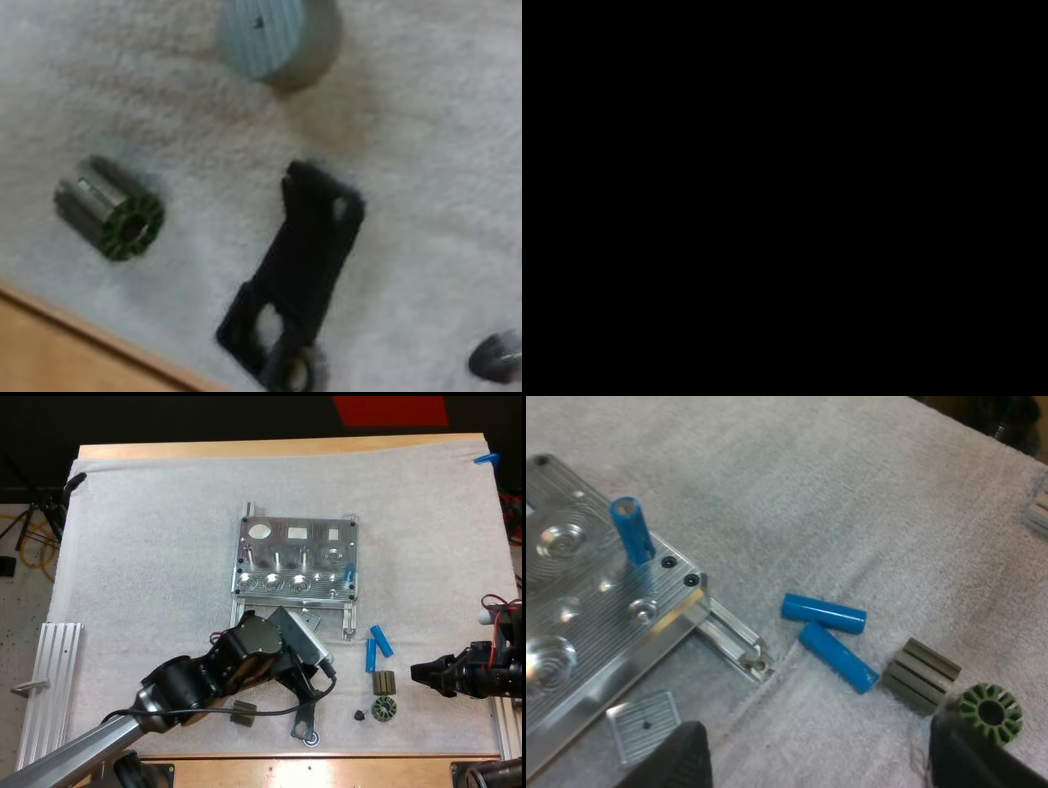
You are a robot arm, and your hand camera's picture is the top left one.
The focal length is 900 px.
Give the depth of pixel (210, 226) relative to the camera. (in centimeters)
44.1 centimetres
Please tell me the depth of the black bracket at (295, 283) as seen from the camera. (in centimeters)
39.4 centimetres
Compare pixel (432, 323) with pixel (136, 336): which one is closer to the camera?
pixel (432, 323)
Camera distance of pixel (187, 67) in centimeters?
45.9 centimetres
